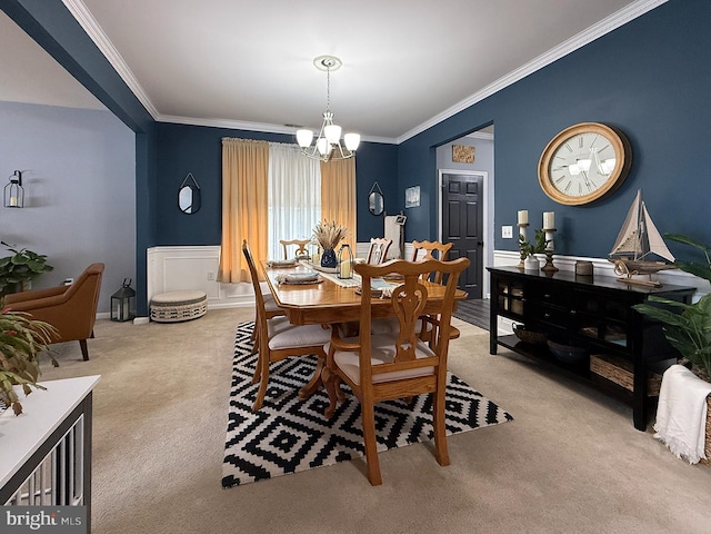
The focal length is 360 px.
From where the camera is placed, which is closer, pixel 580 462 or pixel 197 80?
pixel 580 462

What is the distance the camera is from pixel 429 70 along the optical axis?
3.40 m

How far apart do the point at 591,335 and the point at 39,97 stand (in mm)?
5921

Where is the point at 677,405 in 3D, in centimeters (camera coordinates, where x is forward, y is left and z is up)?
(178, -161, -69)

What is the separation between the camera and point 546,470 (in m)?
1.65

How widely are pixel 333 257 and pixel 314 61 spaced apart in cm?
179

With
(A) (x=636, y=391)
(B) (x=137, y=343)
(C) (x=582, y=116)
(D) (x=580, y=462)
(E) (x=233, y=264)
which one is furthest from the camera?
(E) (x=233, y=264)

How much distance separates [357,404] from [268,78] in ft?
10.4

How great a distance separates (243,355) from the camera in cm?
316

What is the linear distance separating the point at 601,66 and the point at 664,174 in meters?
1.01

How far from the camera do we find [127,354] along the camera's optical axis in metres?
3.22

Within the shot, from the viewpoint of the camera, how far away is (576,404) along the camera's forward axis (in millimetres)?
2285

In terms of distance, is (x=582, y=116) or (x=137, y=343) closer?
(x=582, y=116)

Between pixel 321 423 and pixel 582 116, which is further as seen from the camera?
pixel 582 116

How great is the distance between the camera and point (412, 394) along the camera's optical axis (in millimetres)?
1680

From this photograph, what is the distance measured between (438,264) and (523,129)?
267 cm

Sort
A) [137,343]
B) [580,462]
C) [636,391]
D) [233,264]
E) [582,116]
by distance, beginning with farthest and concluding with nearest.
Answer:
[233,264], [137,343], [582,116], [636,391], [580,462]

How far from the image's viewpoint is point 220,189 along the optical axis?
199 inches

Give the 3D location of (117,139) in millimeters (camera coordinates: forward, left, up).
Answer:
(4516, 3024, 1614)

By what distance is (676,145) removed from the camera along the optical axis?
91.0 inches

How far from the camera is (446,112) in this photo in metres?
4.53

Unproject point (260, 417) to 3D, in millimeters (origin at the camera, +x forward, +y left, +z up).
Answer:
(2094, 559, -886)

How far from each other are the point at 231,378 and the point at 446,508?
1.80 metres
